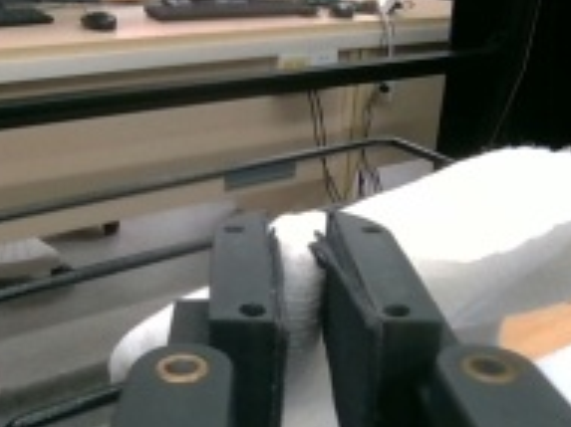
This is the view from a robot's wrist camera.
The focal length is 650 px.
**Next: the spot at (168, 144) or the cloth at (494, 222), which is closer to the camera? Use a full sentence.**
Of the spot at (168, 144) and the cloth at (494, 222), the camera is closer to the cloth at (494, 222).

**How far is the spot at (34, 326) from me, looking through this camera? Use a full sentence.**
From the viewpoint of this photo, the spot at (34, 326) is 1.60 metres away.

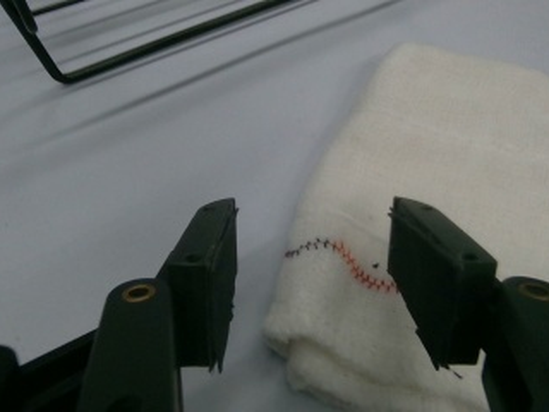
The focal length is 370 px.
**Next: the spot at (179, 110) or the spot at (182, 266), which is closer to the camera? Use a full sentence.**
Of the spot at (179, 110) and the spot at (182, 266), the camera is closer to the spot at (182, 266).

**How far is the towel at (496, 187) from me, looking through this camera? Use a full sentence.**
From the viewpoint of this photo, the towel at (496, 187) is 0.15 metres away.

